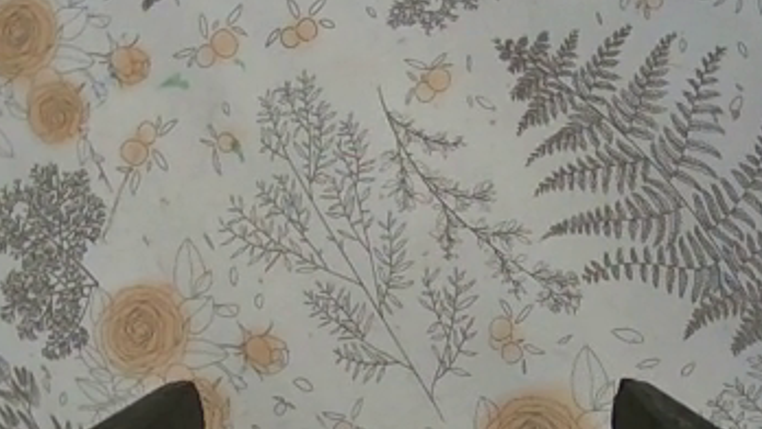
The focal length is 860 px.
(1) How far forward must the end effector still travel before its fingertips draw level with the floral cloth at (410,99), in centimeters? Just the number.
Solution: 21
